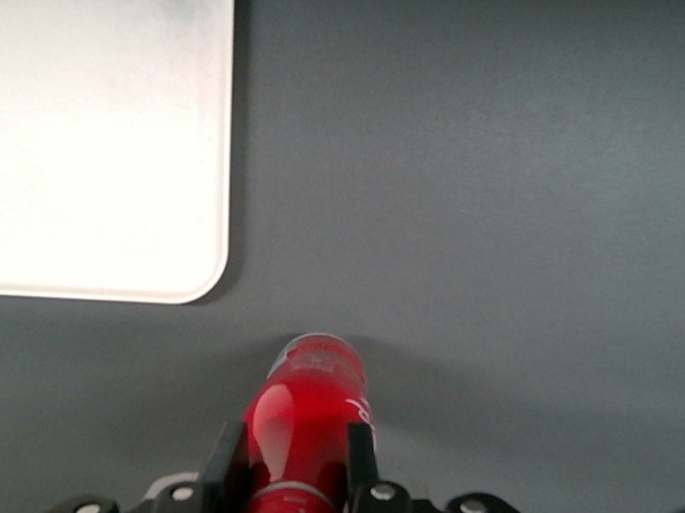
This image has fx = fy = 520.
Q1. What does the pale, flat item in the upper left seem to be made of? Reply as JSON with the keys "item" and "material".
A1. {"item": "white flat panel or tray", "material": "probably plastic"}

Q2. camera to pixel (273, 37) distance pls
[millimeters]
A2. Depth: 316 mm.

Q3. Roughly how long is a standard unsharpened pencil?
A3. A standard unsharpened pencil is about 19 centimetres long, or roughly 7.5 inches.

Q4. Is the bottle @ (304, 450) set back farther from the camera than pixel (322, 32)? Yes or no?
A4. no

Q5. Quick one: depth of pixel (15, 302)? [millimeters]
A5. Roughly 328 mm from the viewpoint.

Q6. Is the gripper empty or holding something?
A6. Holding something

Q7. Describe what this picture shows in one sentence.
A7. Black gripper fingers hold a shiny red bottle-like object over a plain grey surface, with a white, round-cornered panel or tray at the upper left.

